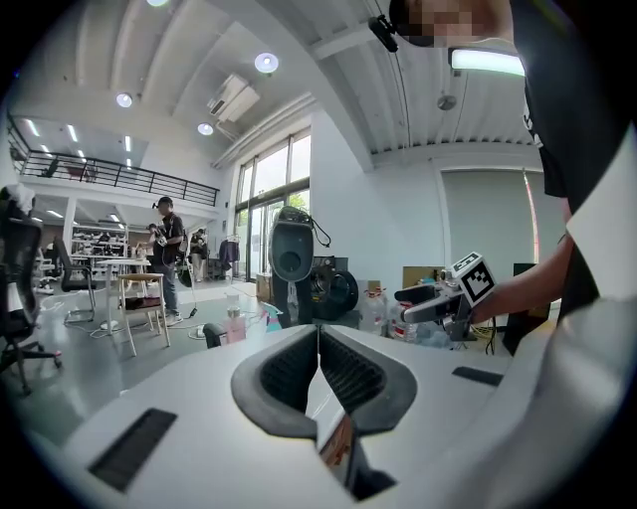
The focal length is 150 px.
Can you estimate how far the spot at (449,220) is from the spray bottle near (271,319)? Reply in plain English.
About 2.83 m apart.
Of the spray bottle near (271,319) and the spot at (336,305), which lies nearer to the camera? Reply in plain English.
The spray bottle near (271,319) is closer to the camera.
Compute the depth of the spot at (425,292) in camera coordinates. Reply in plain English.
0.28 m.
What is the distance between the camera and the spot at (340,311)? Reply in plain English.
About 2.00 m.
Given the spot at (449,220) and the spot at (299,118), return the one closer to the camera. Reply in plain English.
It looks like the spot at (449,220) is nearer.
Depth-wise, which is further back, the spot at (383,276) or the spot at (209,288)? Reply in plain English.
I think the spot at (209,288).
